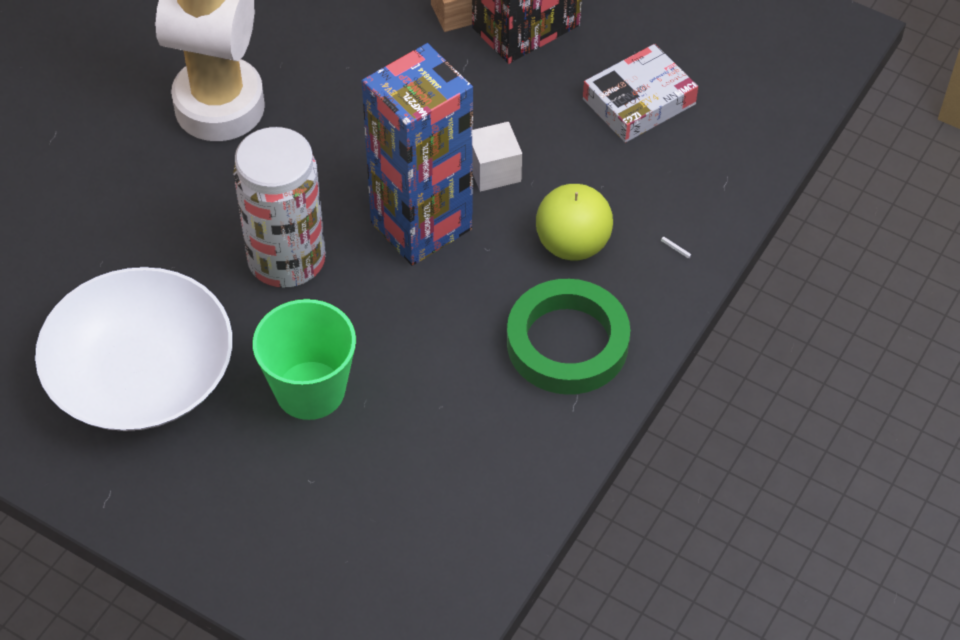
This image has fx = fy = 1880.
Operator: Judge whether the bowl at [134, 348] lies more than 13 feet away from the camera. Format: JSON
Robot: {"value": false}
Operator: At what distance from the camera does pixel [129, 417] appear (feet)? Format: JSON
Robot: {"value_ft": 5.4}
Operator: In this picture, how far from the camera is the jar at [279, 206] (feet)? Format: JSON
Robot: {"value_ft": 5.3}
